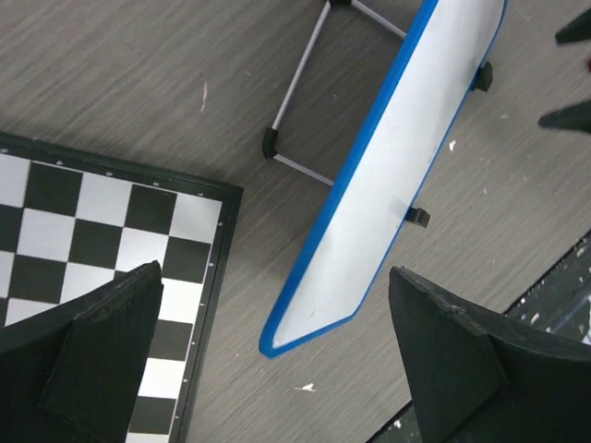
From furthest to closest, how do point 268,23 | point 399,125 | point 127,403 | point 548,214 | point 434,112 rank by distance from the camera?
point 548,214
point 268,23
point 434,112
point 399,125
point 127,403

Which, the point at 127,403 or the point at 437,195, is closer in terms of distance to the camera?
the point at 127,403

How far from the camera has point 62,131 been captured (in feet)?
1.00

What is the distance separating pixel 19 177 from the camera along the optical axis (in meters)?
0.28

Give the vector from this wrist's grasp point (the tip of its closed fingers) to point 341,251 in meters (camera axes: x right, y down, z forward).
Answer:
(0.033, -0.002, 0.070)

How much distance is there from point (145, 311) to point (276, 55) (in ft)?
0.89

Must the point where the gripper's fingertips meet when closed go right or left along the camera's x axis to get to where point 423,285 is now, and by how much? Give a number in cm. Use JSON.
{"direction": "right", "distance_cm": 4.6}

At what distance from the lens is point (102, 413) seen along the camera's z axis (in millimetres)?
97

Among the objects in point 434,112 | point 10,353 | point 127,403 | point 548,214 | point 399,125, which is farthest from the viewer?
point 548,214

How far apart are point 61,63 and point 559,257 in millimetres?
527

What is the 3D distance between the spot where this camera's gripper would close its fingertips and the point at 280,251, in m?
0.22

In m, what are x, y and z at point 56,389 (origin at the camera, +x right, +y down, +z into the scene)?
(-0.048, 0.034, 0.077)

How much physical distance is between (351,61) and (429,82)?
0.14 metres

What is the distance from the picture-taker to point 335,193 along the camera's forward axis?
17.9 centimetres

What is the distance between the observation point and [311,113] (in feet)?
1.17

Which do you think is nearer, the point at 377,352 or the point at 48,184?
the point at 48,184

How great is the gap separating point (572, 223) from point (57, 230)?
517 millimetres

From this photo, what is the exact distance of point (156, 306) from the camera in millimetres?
140

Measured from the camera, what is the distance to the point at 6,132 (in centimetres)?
27.7

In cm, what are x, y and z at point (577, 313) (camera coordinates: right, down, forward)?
(33.0, 10.8, 47.5)

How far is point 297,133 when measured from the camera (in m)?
0.35

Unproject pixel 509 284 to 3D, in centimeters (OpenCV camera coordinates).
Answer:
(23.5, 7.0, 44.5)

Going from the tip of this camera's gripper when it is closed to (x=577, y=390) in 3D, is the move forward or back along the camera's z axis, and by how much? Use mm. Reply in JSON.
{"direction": "back", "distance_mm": 93}

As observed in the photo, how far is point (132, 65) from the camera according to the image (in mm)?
310

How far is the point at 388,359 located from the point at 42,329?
1.278ft

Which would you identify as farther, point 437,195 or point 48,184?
point 437,195

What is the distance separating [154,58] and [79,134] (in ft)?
0.28
